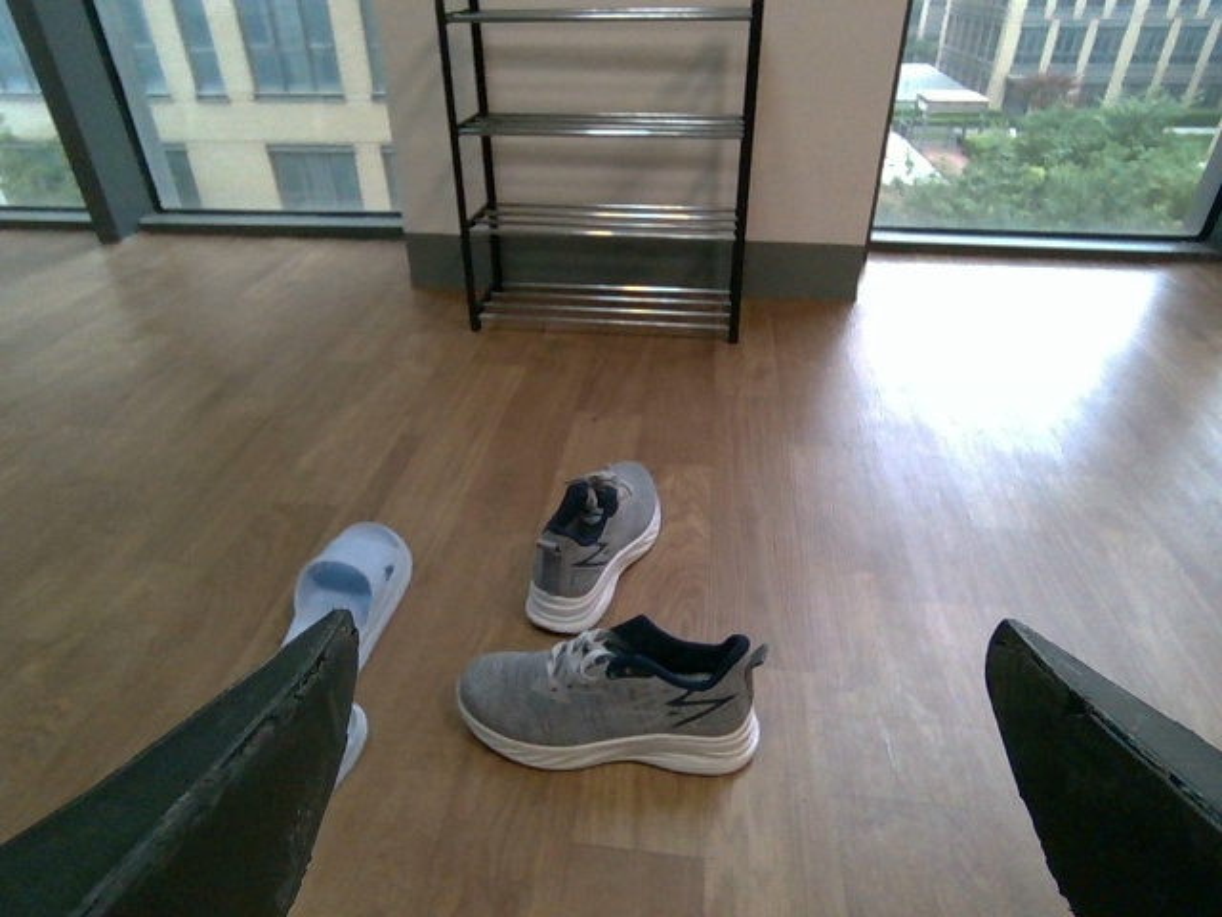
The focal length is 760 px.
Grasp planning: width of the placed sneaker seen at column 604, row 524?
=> The placed sneaker seen at column 604, row 524: about 97 millimetres.
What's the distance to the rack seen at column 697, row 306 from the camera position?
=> It's roughly 1532 millimetres from the lens.
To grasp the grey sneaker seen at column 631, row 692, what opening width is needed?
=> About 109 millimetres.
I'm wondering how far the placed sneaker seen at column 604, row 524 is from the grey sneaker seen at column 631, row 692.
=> About 215 millimetres apart.
